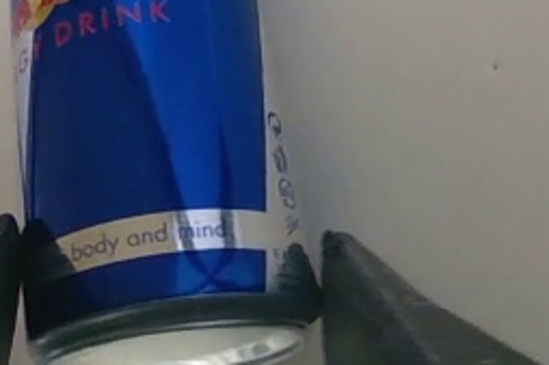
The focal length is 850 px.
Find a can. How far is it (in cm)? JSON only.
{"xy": [167, 258], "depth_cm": 13.0}
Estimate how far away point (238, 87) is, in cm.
14.7
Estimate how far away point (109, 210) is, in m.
0.135
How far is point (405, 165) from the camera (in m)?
0.156
